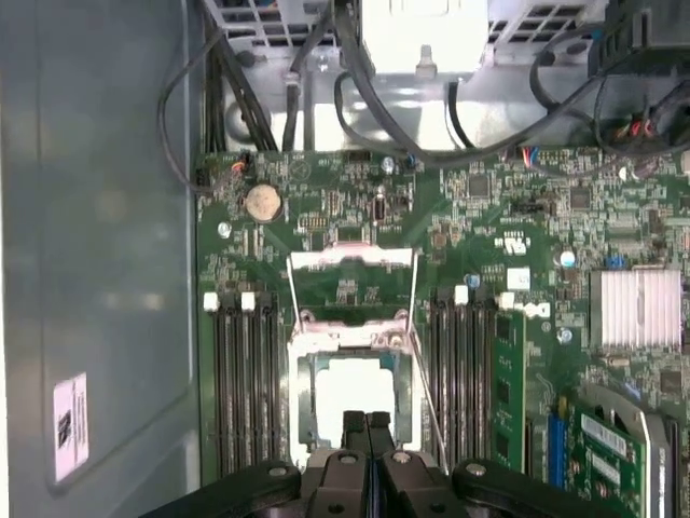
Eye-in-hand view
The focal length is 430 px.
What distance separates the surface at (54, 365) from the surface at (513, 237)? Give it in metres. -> They're about 0.223 metres apart.
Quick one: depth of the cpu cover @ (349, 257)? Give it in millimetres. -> Close to 244 millimetres.
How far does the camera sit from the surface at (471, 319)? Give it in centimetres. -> That's 24.2 centimetres.
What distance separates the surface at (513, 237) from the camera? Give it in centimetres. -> The camera is 24.4 centimetres from the surface at (513, 237).
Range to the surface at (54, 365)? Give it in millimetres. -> About 130 millimetres.
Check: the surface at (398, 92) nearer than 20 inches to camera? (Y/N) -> Y
